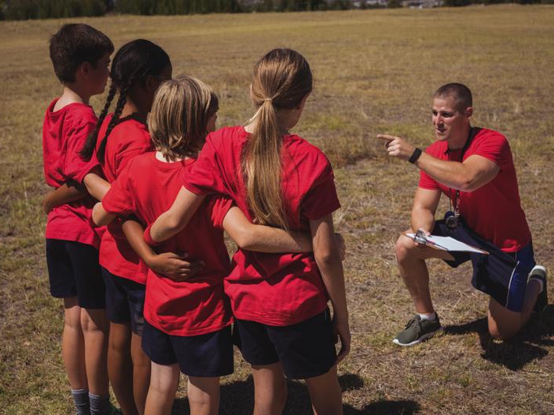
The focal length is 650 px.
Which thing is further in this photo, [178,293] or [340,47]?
[340,47]

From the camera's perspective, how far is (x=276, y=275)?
2489 mm

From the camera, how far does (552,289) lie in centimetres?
489

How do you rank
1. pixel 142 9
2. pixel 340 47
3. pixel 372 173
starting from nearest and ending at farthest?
1. pixel 372 173
2. pixel 340 47
3. pixel 142 9

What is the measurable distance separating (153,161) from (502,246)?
250 centimetres

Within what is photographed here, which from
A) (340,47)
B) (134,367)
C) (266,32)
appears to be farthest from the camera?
(266,32)

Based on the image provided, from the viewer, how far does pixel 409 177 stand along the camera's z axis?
7.67 meters

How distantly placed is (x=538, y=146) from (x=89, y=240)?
720 centimetres

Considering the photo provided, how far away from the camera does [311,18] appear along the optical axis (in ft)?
149

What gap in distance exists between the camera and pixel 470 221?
421 cm

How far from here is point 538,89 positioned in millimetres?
13430

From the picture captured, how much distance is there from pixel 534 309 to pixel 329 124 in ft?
20.7

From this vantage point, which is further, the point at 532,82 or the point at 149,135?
the point at 532,82

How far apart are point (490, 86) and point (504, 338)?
10.8 m

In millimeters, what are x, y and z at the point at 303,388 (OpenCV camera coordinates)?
(155, 1060, 3801)

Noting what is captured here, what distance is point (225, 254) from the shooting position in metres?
2.70

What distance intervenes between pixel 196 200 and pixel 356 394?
183 cm

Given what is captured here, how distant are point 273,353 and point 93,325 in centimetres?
110

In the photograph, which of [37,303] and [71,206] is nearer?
[71,206]

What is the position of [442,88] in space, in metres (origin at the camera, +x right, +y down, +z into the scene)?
(1.07, -0.77, 4.21)

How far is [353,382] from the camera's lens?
12.5ft

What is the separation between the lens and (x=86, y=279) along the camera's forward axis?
316 centimetres

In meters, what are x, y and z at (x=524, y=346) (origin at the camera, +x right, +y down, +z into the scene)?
(1.58, 0.88, 4.16)
